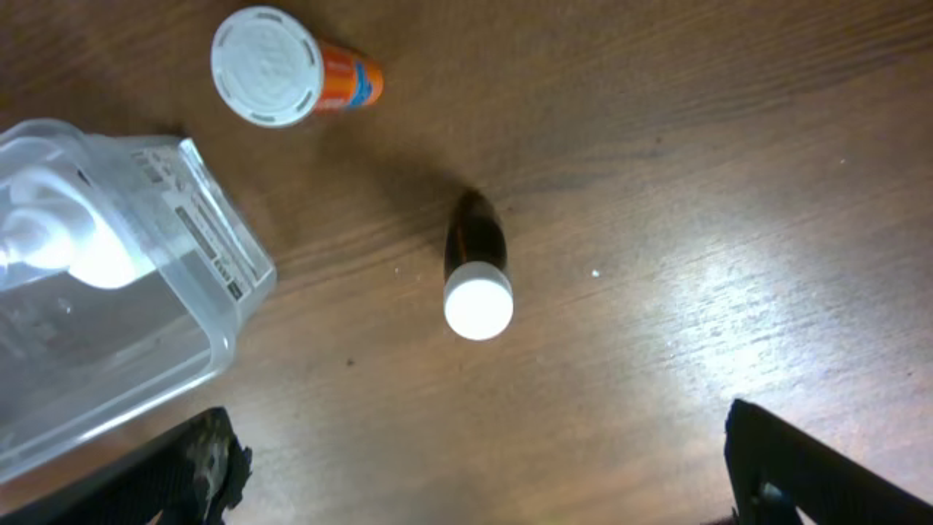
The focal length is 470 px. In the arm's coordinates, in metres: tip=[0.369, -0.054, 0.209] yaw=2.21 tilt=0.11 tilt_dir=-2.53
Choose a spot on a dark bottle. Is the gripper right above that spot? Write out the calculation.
Dark bottle: at (477, 286)
Spot straight below the gripper: (462, 249)
Offset right in the picture ≈ 0.006 m
Offset up in the picture ≈ -0.008 m
Picture right, in the arm's axes = (cos(yaw), sin(yaw)) = (cos(2.21), sin(2.21)) = (-0.597, 0.803)
Picture up, in the arm's axes = (-sin(yaw), cos(yaw)) = (-0.803, -0.597)
Move = offset right × picture right + offset up × picture up = 0.006 × (-0.597, 0.803) + (-0.008) × (-0.803, -0.597) = (0.003, 0.010) m
Goal = tip + move = (0.369, -0.054) + (0.003, 0.010) = (0.372, -0.044) m
Length of the move = √(0.003² + 0.010²) = 0.010 m
Lined up (within 0.02 m)? 0.010 < 0.02, so yes
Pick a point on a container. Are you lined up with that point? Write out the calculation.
Container: at (137, 270)
Spot straight below the gripper: (462, 249)
Offset right in the picture ≈ -0.148 m
Offset up in the picture ≈ -0.008 m
Picture right, in the arm's axes = (cos(yaw), sin(yaw)) = (cos(2.21), sin(2.21)) = (-0.597, 0.803)
Picture up, in the arm's axes = (-sin(yaw), cos(yaw)) = (-0.803, -0.597)
Move = offset right × picture right + offset up × picture up = -0.148 × (-0.597, 0.803) + (-0.008) × (-0.803, -0.597) = (0.095, -0.114) m
Goal = tip + move = (0.369, -0.054) + (0.095, -0.114) = (0.464, -0.168) m
Length of the move = √(0.095² + (-0.114)²) = 0.148 m
Lined up (within 0.02 m)? 0.148 ≥ 0.02, so no
